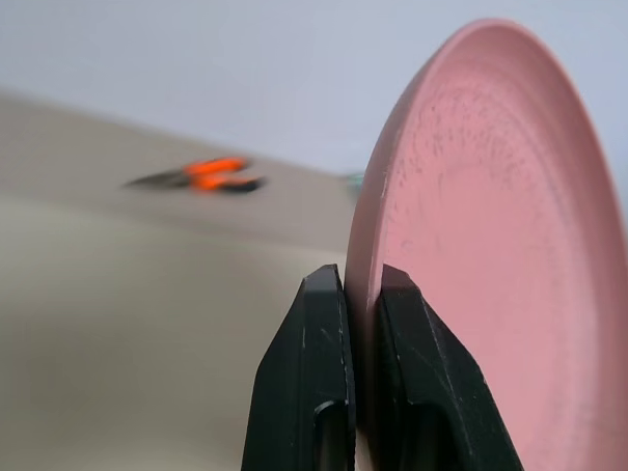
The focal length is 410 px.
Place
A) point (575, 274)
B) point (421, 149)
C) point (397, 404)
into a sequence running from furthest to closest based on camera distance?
point (575, 274) > point (421, 149) > point (397, 404)

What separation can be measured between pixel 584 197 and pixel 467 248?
0.335 ft

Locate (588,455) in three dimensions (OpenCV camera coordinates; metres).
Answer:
(0.119, 0.096, 0.173)

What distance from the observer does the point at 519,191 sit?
18.4 centimetres

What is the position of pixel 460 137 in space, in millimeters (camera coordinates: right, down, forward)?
(55, -37, 153)

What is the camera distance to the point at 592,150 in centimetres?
19.9

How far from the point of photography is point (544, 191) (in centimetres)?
19.8

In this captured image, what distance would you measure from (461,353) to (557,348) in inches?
6.32

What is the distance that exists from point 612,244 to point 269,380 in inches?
8.61

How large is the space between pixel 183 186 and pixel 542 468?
388 millimetres

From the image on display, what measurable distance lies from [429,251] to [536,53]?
9.8cm

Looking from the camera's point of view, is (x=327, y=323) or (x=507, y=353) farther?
(x=507, y=353)

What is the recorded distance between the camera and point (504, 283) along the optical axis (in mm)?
169

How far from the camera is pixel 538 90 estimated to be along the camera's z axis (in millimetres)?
176

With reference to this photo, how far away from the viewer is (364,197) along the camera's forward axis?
9.0cm

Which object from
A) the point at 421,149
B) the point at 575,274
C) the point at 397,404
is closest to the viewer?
the point at 397,404

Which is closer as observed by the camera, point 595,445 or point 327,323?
point 327,323

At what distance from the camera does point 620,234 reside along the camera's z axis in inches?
8.19

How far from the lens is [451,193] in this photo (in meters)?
0.147

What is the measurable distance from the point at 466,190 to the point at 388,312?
9.8cm

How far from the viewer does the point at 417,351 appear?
2.59 inches

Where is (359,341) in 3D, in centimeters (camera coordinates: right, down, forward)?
(0.9, 2.0, 7.6)
